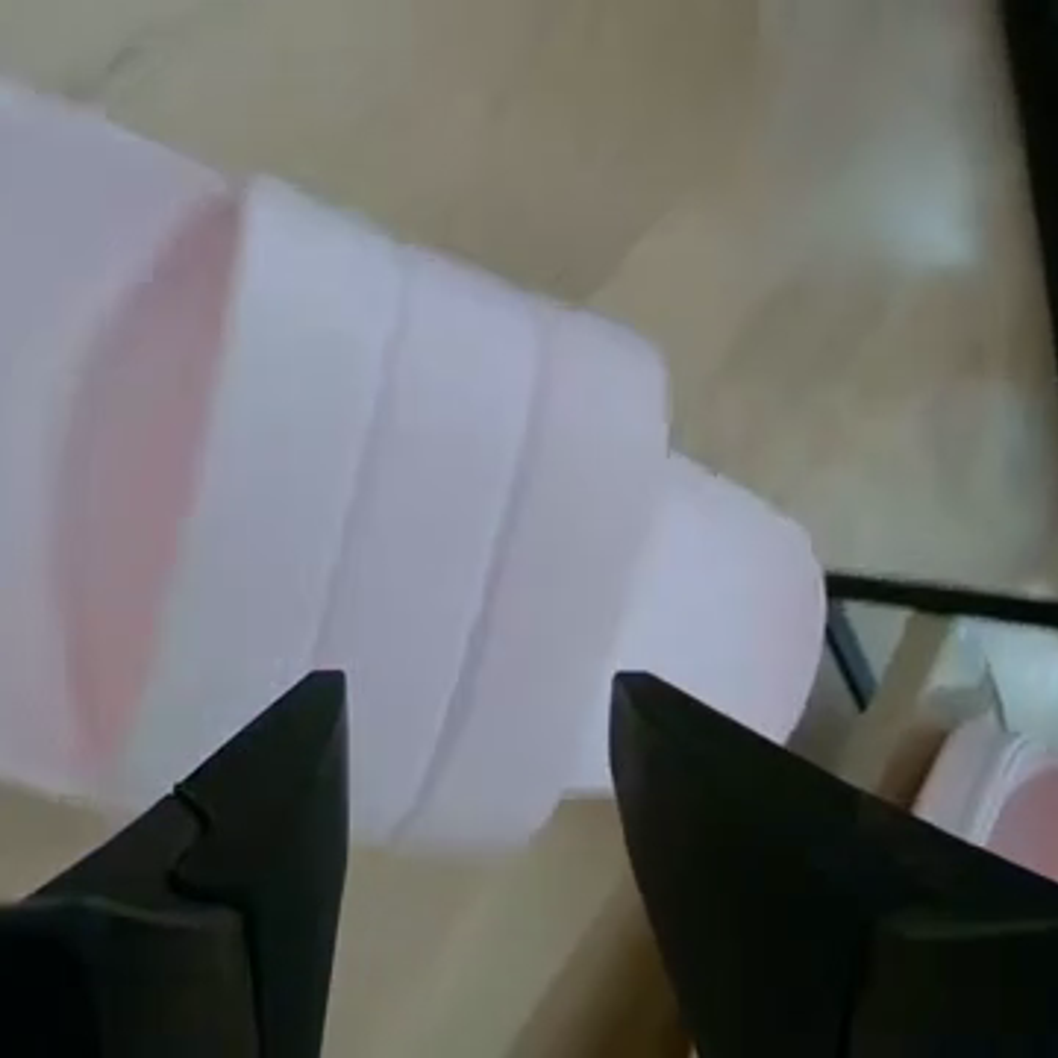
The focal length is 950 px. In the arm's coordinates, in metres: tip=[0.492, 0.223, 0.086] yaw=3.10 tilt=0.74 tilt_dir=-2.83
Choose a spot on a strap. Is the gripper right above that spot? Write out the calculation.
Strap: at (448, 530)
Going straight down, the gripper lands at: (322, 655)
Gap right in the picture ≈ 0.017 m
Gap up in the picture ≈ 0.017 m
Picture right, in the arm's axes = (cos(yaw), sin(yaw)) = (cos(3.10), sin(3.10)) = (-0.999, 0.042)
Picture up, in the arm's axes = (-sin(yaw), cos(yaw)) = (-0.042, -0.999)
Move = gap right × picture right + gap up × picture up = 0.017 × (-0.999, 0.042) + 0.017 × (-0.042, -0.999) = (-0.018, -0.016) m
Target = tip + move = (0.492, 0.223) + (-0.018, -0.016) = (0.474, 0.207) m
Distance to move = √((-0.018)² + (-0.016)²) = 0.024 m
Lined up (within 0.02 m)? 0.024 ≥ 0.02, so no
